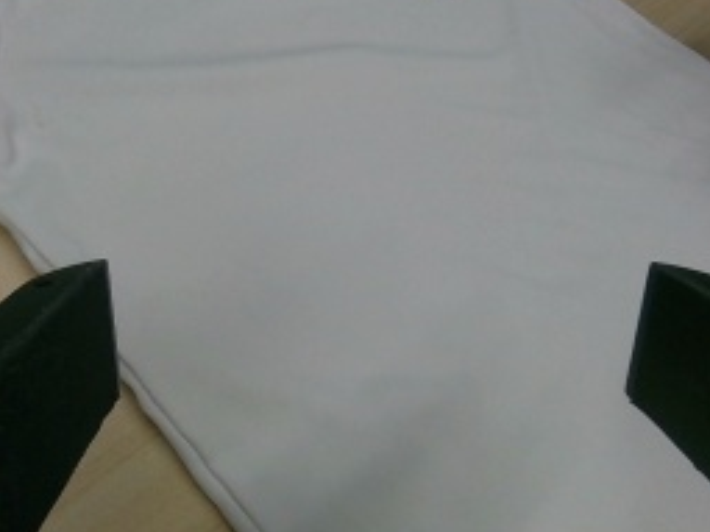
1. What is the distance between the camera and the shirt near 399,193 (cm)? Round it. Format: JSON
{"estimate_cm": 21}
2. For pixel 652,307 and pixel 290,307, which is farther from the camera? Format: JSON
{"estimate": "pixel 290,307"}
3. I'd like the distance from the camera to pixel 625,157. Answer in cm. Round it. Format: JSON
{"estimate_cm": 27}
4. Tell me which of pixel 463,243 and pixel 535,455 is more distant from the lens. Format: JSON
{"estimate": "pixel 463,243"}
5. distance from camera to pixel 249,399 (cm)? Round it. Format: JSON
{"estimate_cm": 16}
6. If I'm looking through this camera, how far away is pixel 26,87 (cm)? Round it. Format: JSON
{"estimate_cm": 19}
